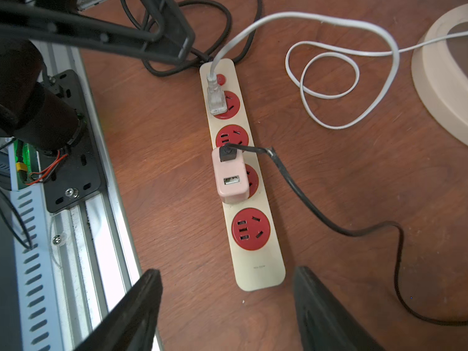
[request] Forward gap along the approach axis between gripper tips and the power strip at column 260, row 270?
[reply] 6.4cm.
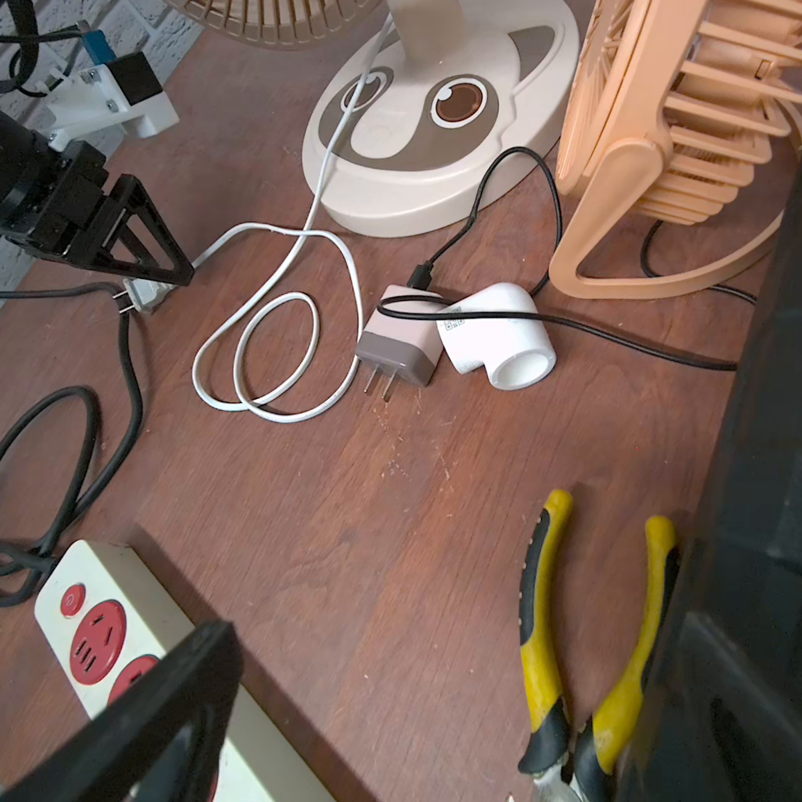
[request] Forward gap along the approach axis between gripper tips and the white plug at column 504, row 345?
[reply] 13.6cm.
